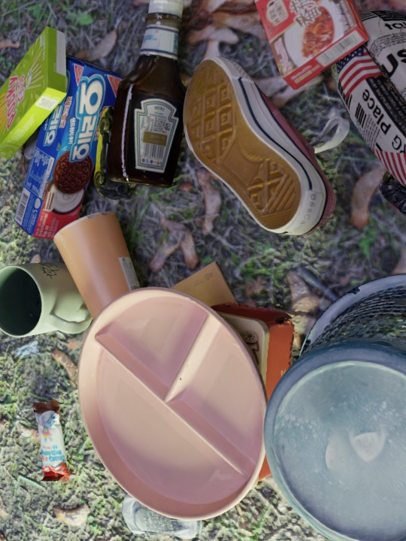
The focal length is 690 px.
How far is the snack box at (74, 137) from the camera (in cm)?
80.4
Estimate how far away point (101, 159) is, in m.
0.765
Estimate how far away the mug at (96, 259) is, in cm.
77.5
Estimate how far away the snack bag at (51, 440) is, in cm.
87.3
